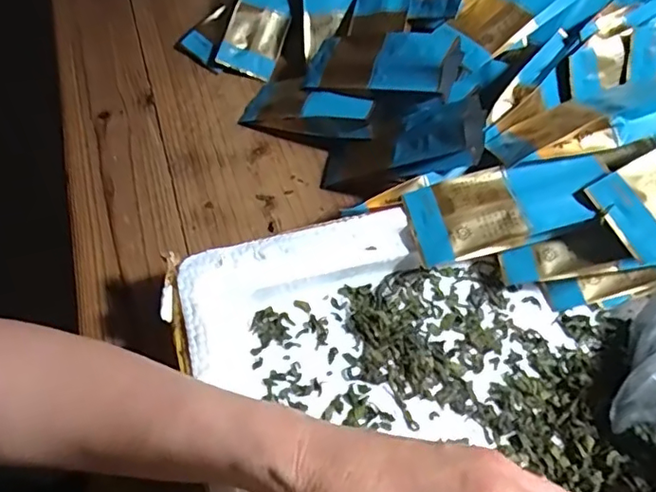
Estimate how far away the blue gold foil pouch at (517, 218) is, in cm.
36.7
